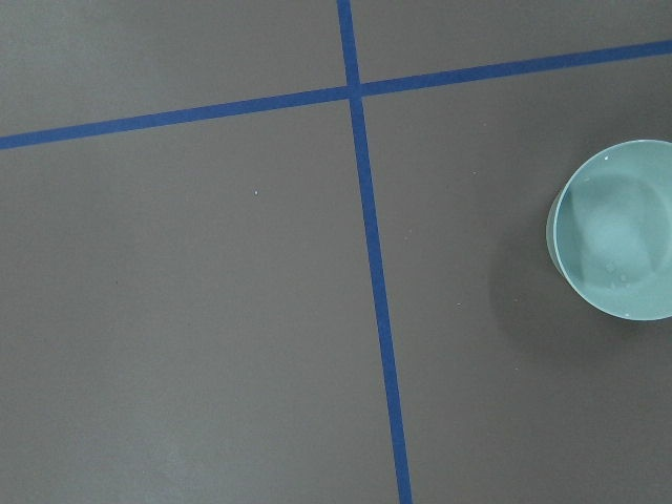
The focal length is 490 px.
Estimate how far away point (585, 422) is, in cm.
37.4
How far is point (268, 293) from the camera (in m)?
0.384
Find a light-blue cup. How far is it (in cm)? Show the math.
Position in the image: (610, 217)
Edges: (608, 148), (608, 313)
Span in pixels = 313 - 148 = 165 px
Physical span ≈ 12.3 cm
Distance = focal length · physical span / span in pixels = 490 · 12.3 / 165 = 36.5 cm
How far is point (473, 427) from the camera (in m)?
0.379
